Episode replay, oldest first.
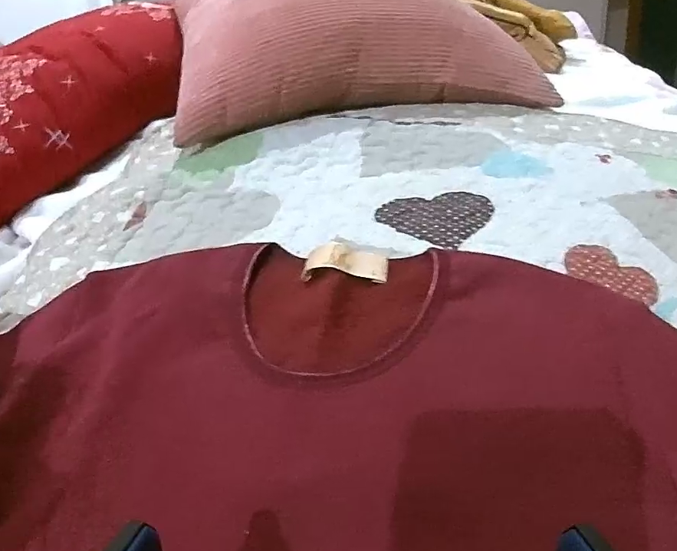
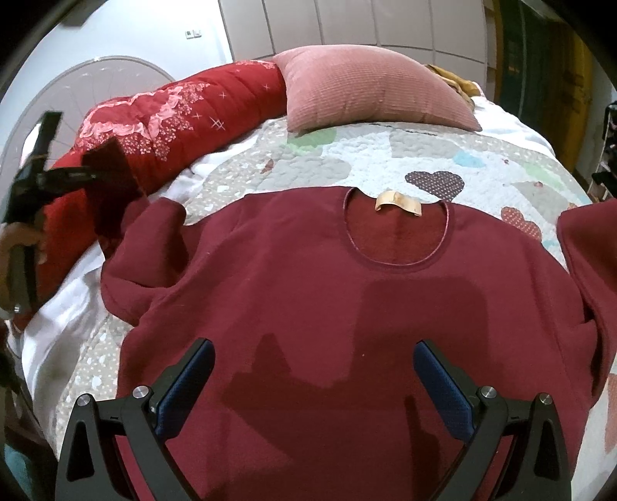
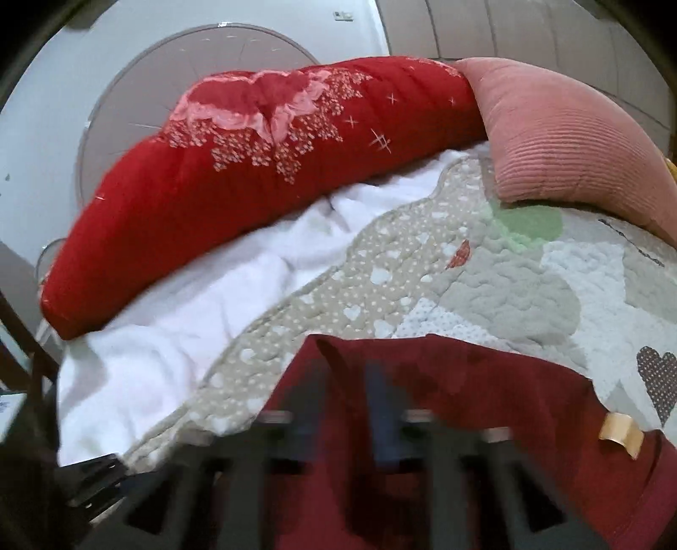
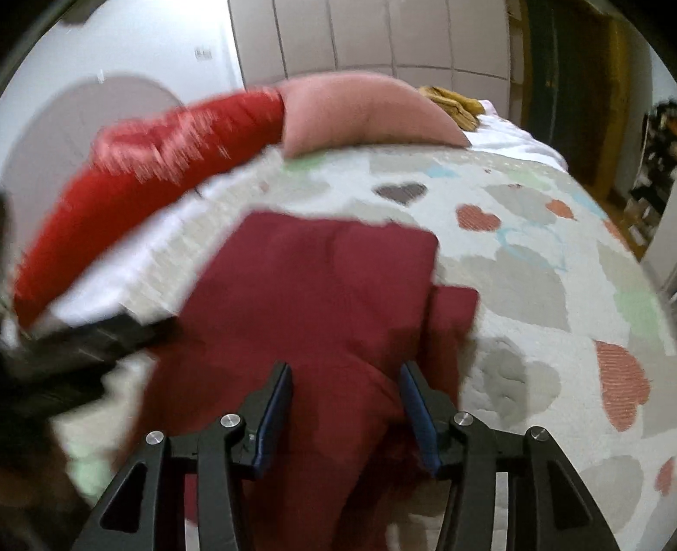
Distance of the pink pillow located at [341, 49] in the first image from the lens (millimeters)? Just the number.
421
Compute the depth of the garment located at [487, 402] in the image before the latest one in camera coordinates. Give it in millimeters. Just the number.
119
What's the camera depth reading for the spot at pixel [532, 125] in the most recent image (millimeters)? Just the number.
1891
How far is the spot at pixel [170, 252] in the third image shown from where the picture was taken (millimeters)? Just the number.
253
